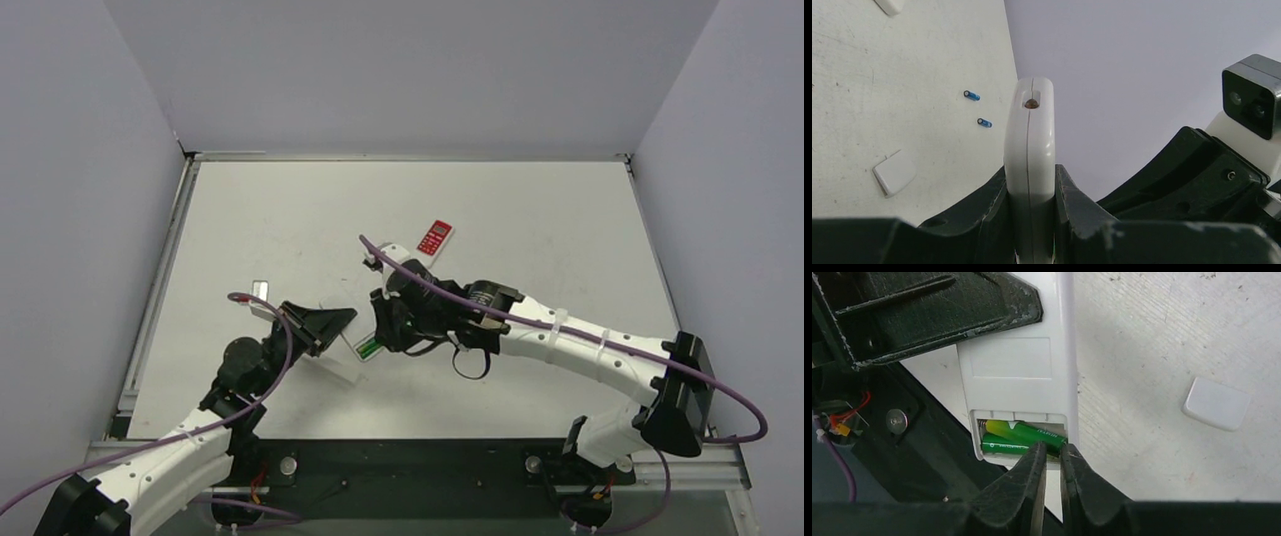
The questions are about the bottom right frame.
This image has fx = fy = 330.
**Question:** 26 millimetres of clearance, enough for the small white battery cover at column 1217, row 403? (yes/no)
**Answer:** no

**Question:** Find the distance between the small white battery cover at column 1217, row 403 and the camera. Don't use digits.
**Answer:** two hundred eighty-five millimetres

